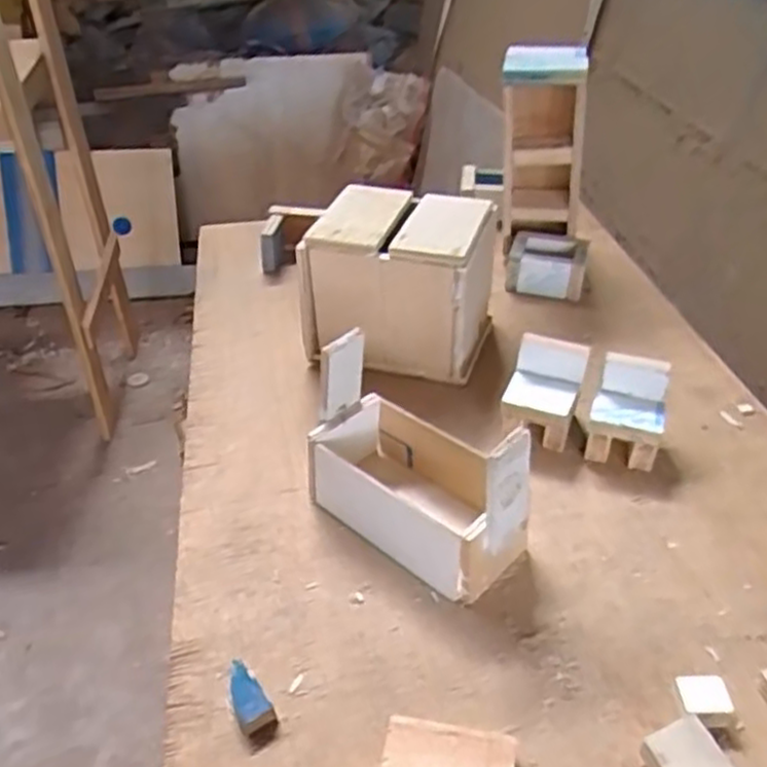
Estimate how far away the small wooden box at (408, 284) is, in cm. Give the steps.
Opposite edges: (299, 281), (492, 281)
Physical size ≈ 19.2 cm
Size in pixels = 492 − 299 = 193 px
Focal length ≈ 770 px
Depth = focal length × physical size ÷ size in pixels = 770 × 19.2 ÷ 193 = 76.6 cm
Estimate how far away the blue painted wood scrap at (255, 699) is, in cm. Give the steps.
Opposite edges: (231, 661), (265, 728)
Physical size ≈ 4.6 cm
Size in pixels = √((265 − 231)² + (728 − 661)²) = 75 px
Depth = focal length × physical size ÷ size in pixels = 770 × 4.6 ÷ 75 = 47.2 cm
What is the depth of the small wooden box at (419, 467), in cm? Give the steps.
Opposite edges: (320, 421), (527, 543)
Physical size ≈ 17.6 cm
Size in pixels = √((527 − 320)² + (543 − 421)²) = 240 px
Depth = focal length × physical size ÷ size in pixels = 770 × 17.6 ÷ 240 = 56.5 cm
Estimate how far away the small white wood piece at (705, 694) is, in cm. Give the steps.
Opposite edges: (675, 678), (734, 712)
Physical size ≈ 4.2 cm
Size in pixels = √((734 − 675)² + (712 − 678)²) = 68 px
Depth = focal length × physical size ÷ size in pixels = 770 × 4.2 ÷ 68 = 47.6 cm
